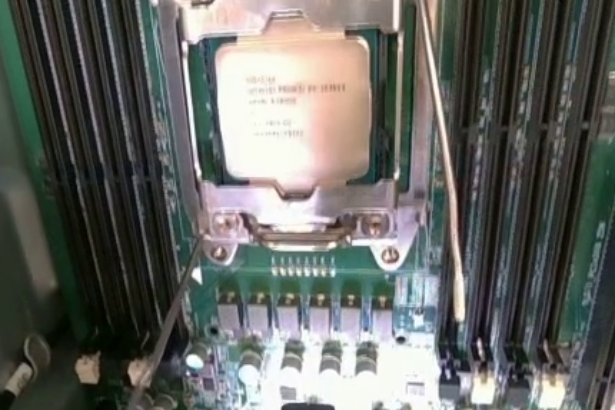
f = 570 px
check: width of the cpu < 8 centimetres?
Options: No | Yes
Yes
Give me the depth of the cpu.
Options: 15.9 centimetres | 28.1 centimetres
15.9 centimetres
